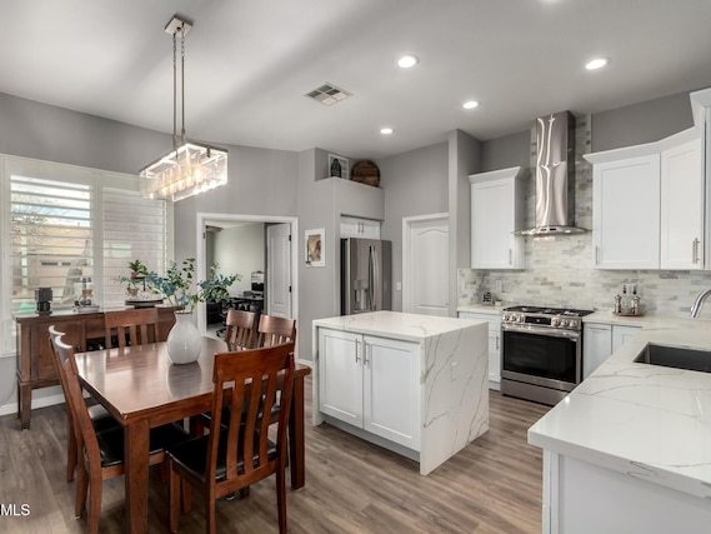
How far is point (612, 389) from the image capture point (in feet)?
4.57

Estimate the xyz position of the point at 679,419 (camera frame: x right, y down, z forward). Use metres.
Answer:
(0.91, 0.43, 1.12)

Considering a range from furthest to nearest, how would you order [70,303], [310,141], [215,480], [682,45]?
[310,141]
[70,303]
[682,45]
[215,480]

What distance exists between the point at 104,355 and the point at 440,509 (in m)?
2.31

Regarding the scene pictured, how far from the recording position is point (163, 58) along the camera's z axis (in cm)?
278

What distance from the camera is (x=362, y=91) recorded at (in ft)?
11.3

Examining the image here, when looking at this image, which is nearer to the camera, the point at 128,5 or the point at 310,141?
the point at 128,5

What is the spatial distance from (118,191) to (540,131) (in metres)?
4.48

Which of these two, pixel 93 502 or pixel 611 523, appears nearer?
pixel 611 523

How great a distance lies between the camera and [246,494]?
2202 millimetres

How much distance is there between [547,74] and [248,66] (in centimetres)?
241

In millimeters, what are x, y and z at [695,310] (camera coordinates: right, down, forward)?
(1546, 200, 1814)

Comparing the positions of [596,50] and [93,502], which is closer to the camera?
[93,502]

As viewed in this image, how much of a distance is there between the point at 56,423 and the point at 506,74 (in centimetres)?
476

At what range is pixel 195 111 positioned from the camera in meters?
3.78

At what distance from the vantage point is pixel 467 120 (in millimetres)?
4198

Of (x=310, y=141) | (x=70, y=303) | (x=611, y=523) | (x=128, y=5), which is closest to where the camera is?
(x=611, y=523)

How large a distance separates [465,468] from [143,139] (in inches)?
173

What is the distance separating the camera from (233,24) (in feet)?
7.98

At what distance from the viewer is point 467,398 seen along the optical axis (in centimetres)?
289

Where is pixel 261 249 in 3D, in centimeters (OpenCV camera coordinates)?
(-203, -38, 824)

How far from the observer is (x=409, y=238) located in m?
5.35

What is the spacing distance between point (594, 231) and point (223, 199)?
4083 millimetres
